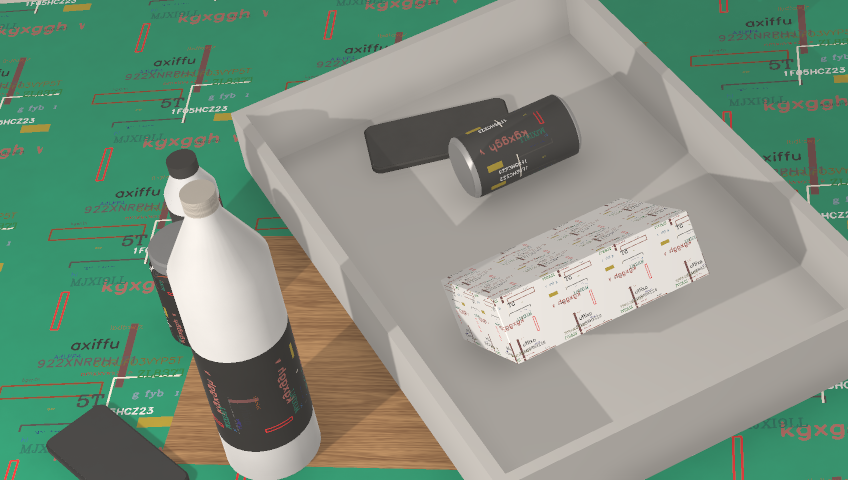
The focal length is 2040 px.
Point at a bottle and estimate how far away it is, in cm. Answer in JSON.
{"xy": [241, 339], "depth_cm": 170.9}
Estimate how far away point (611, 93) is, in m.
2.151
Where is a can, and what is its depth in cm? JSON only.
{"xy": [515, 145], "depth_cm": 202.7}
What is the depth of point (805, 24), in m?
2.191
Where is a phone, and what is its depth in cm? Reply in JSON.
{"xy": [425, 134], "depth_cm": 213.5}
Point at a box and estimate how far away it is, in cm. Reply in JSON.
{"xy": [574, 278], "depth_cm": 178.2}
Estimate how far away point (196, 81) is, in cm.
228.1
